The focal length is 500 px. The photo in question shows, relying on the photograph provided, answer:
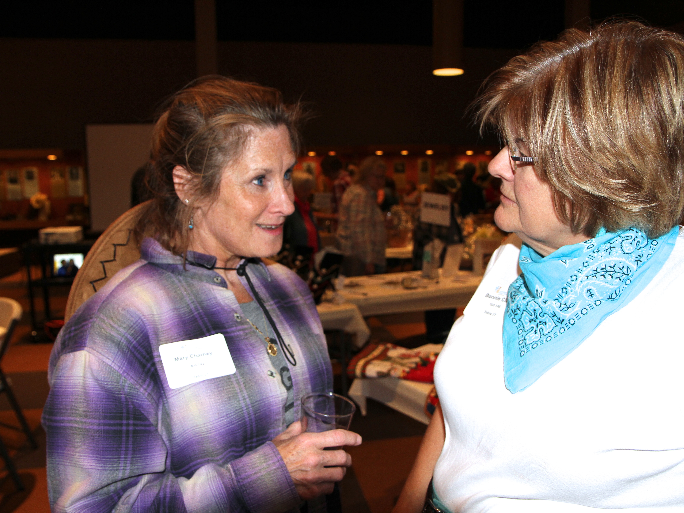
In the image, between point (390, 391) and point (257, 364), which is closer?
point (257, 364)

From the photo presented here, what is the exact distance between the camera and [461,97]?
401 inches

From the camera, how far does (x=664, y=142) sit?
2.68ft

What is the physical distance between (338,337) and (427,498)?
439 cm

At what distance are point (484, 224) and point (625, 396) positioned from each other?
14.7 ft

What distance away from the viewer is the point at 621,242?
2.99 feet

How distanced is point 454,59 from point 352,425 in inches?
177

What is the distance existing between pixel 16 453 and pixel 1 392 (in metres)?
0.55

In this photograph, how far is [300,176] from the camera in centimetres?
552

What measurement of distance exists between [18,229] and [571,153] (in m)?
13.1

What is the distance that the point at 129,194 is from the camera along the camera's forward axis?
7.93m

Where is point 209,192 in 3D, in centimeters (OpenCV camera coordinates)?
(-32, -15, 121)

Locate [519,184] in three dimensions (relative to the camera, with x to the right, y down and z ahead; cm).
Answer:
(34, -14, 96)

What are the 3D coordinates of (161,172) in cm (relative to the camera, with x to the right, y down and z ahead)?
(-46, -21, 128)

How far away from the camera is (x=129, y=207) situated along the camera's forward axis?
7788 millimetres

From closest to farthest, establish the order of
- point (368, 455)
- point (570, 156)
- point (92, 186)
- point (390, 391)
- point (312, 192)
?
point (570, 156), point (390, 391), point (368, 455), point (92, 186), point (312, 192)

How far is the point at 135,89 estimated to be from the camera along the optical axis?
8.87m

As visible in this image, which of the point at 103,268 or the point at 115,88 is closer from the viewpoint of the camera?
the point at 103,268

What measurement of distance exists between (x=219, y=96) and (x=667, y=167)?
3.10 feet

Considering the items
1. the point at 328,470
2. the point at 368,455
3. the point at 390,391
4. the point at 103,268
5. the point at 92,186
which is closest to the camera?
the point at 328,470

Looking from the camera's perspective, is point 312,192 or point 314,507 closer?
point 314,507

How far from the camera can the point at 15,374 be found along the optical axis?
477 centimetres

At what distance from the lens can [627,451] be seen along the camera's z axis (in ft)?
2.79
